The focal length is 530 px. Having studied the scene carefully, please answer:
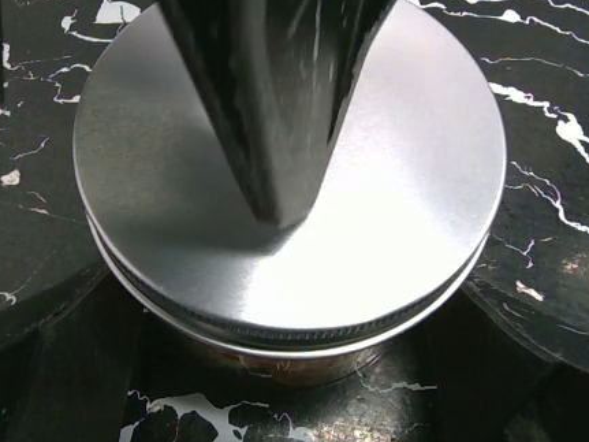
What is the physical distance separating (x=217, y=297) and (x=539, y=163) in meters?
0.134

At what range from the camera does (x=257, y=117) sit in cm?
6.0

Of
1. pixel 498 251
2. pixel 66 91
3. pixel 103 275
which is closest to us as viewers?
pixel 103 275

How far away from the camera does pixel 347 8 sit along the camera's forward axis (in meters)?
0.064

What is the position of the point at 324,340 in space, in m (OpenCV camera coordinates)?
(0.005, 0.020, 0.089)

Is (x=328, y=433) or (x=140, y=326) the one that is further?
(x=328, y=433)

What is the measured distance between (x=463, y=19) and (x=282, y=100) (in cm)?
17.3

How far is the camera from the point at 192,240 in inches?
3.49

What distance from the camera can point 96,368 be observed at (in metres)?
0.092

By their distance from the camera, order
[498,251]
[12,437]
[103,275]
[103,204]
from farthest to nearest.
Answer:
1. [498,251]
2. [103,275]
3. [103,204]
4. [12,437]

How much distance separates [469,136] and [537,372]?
43 millimetres

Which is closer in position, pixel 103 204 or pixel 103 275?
pixel 103 204

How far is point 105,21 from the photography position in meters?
0.207

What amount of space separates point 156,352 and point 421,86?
0.099 m

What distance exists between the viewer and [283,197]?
78mm

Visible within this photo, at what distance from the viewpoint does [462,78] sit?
0.344 ft

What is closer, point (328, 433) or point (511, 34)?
point (328, 433)

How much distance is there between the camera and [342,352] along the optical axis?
9.2 centimetres

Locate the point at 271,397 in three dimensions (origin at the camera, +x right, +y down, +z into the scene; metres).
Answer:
(-0.006, 0.047, 0.143)

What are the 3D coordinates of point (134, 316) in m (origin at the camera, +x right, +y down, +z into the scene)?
(-0.034, 0.020, 0.113)

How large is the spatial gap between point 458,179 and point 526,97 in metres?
0.113

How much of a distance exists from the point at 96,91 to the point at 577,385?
93 mm

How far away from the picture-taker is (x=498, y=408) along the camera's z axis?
0.075 metres
